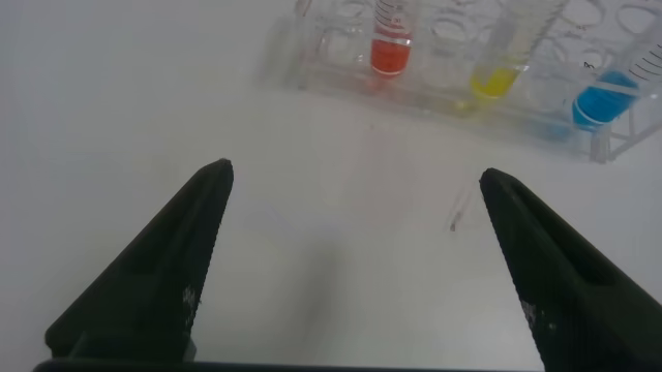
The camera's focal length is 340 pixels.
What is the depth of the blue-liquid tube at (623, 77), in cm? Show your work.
Actual size ~ 2.4 cm
Endpoints: (612, 66), (641, 95)
Size in pixels = sqrt((641 - 612)**2 + (95 - 66)**2) = 41 px
Distance from the camera = focal length * actual size / size in pixels = 340 * 2.4 / 41 = 19.9 cm
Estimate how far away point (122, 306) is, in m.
0.067
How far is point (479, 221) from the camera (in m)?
0.231
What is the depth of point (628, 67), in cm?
19.6
